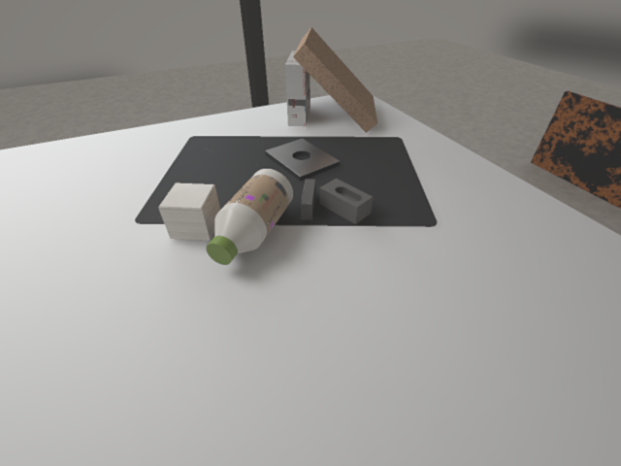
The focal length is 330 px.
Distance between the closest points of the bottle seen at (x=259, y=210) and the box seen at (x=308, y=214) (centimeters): 1.2
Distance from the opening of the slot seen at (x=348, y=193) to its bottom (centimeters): 0.9
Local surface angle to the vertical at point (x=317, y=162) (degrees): 90
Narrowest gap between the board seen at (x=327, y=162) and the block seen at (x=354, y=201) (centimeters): 5.8
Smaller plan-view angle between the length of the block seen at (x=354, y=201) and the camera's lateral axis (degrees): 45
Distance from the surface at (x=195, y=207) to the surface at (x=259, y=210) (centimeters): 7.3
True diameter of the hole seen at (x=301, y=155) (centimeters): 3.2
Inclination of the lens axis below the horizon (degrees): 41
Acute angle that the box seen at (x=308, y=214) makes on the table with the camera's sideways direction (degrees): 85
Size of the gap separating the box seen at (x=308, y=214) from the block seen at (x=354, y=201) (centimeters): 0.7
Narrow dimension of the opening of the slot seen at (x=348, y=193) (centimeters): 1.6
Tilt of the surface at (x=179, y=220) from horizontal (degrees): 90
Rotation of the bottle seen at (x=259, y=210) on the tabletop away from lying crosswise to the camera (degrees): 70
